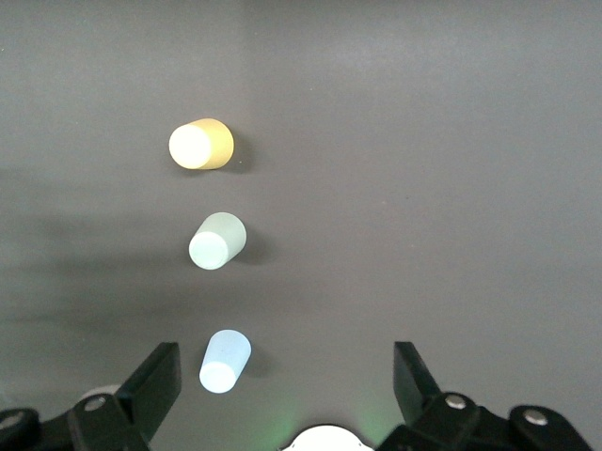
Query: what's the real distance the blue cup at (226, 360) to point (428, 194)
In centimeters, please.
Result: 40.7 cm
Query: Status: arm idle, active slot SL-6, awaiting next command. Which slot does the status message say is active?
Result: The active slot is SL-6.
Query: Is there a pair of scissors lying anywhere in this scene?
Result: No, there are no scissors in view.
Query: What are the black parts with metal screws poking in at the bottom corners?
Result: They look like the fingers of the gripper that the camera is mounted on.
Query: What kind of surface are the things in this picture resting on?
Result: They are resting on a plain, smooth grey surface.
Query: Camera-to-blue cup at (226, 360) range? In centimeters, please.
Result: 56.7 cm
